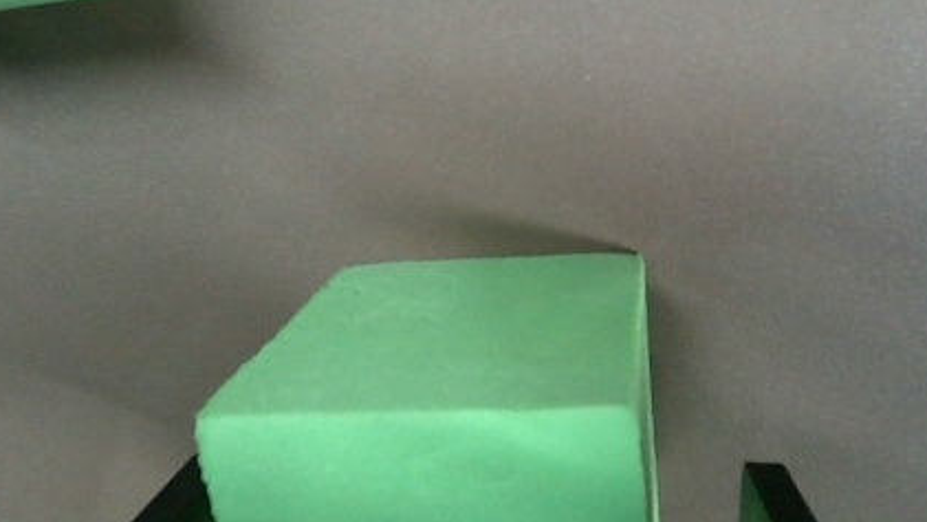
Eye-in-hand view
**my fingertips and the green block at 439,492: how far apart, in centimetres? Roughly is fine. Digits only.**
6

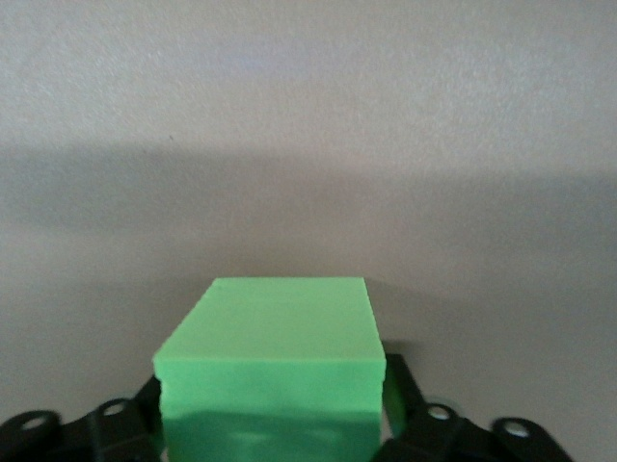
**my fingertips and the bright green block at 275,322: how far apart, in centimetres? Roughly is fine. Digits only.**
6

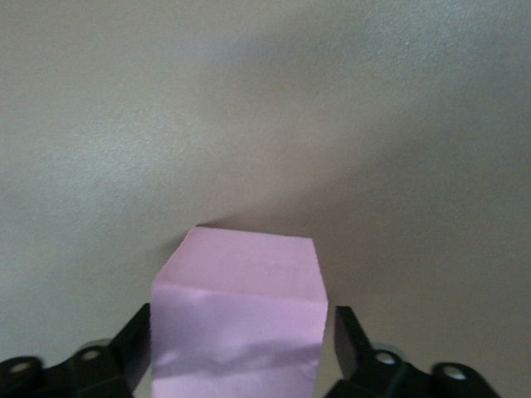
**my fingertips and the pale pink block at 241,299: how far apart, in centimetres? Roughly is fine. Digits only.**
6

